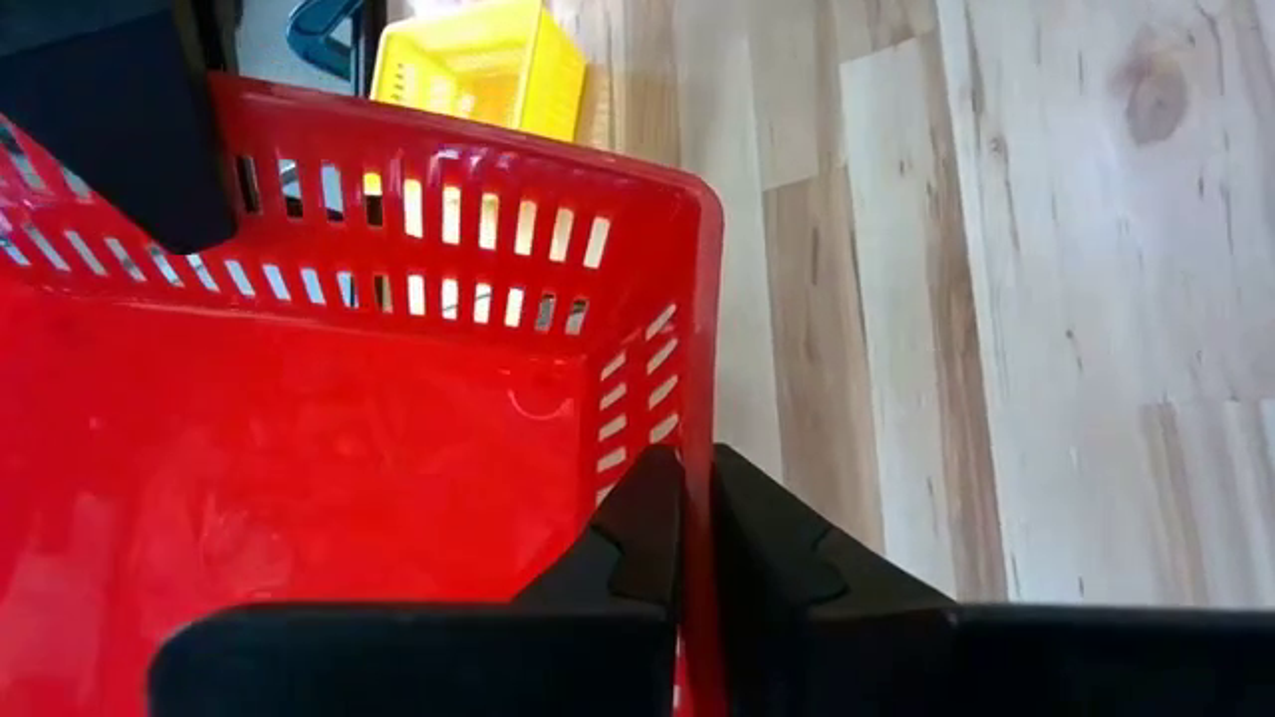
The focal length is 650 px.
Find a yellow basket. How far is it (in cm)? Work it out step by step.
Location: (481, 62)
Opposite edges: (384, 34), (582, 77)
Span in the image = √((582 − 384)² + (77 − 34)²) = 203 px
True span ≈ 12.3 cm
Distance from the camera = focal length × true span / span in the image = 650 × 12.3 / 203 = 39.4 cm
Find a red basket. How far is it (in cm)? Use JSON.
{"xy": [329, 409], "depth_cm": 15.4}
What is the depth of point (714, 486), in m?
0.089
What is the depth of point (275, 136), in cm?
12.0
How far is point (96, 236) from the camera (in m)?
0.139
